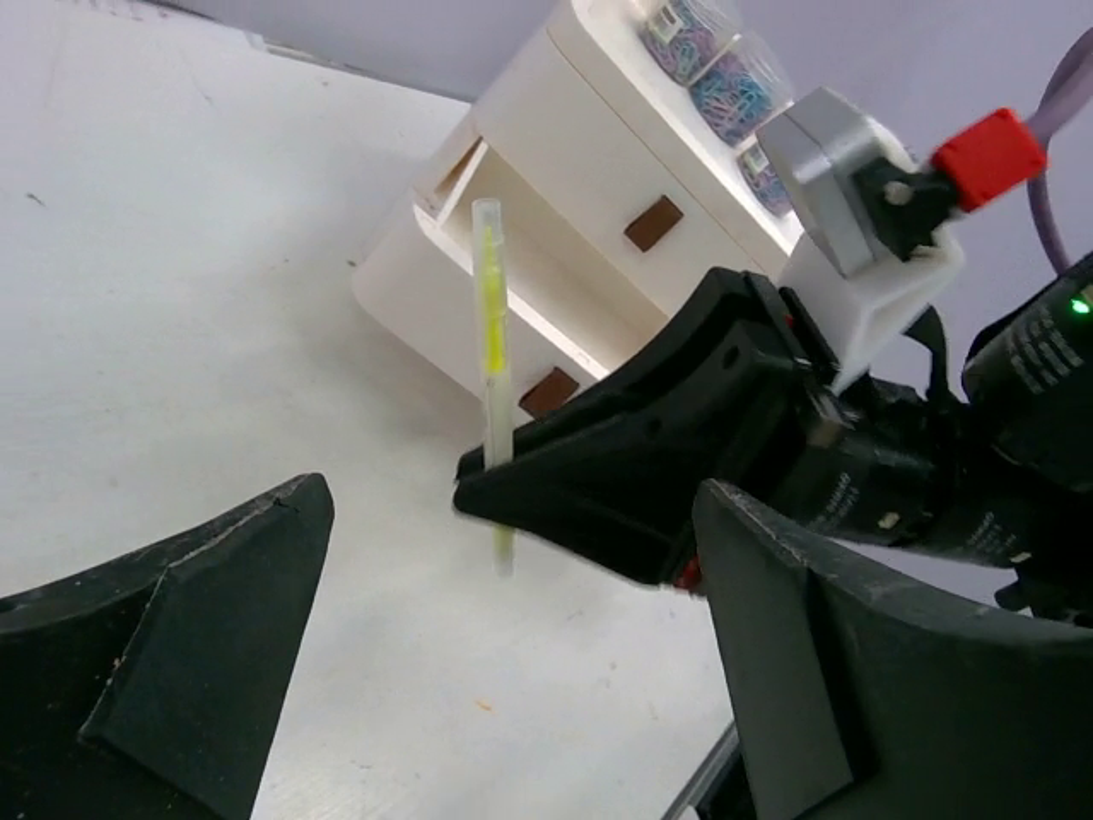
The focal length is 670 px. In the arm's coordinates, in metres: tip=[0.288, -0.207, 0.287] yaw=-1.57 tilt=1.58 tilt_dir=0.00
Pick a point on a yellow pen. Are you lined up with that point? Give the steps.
Yellow pen: pixel (490, 286)
Where the gripper would land, going straight down: (148, 731)
Gap right in the picture ≈ 0.001 m
Gap up in the picture ≈ 0.085 m
Picture right, in the arm's axes = (cos(yaw), sin(yaw)) = (cos(-1.57), sin(-1.57)) = (0.001, -1.000)
Picture up, in the arm's axes = (-sin(yaw), cos(yaw)) = (1.000, 0.001)
Move = gap right × picture right + gap up × picture up = 0.001 × (0.001, -1.000) + 0.085 × (1.000, 0.001) = (0.085, -0.001) m
Target = tip + move = (0.288, -0.207) + (0.085, -0.001) = (0.373, -0.208) m
Length of the move = √(0.085² + (-0.001)²) = 0.085 m
Lined up (within 0.02 m)? 0.085 ≥ 0.02, so no
